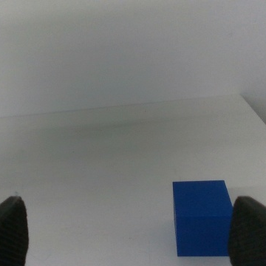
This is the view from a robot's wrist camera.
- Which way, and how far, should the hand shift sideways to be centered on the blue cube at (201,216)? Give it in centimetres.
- right by 7.0 centimetres
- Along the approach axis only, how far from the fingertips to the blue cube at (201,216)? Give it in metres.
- 0.145 metres
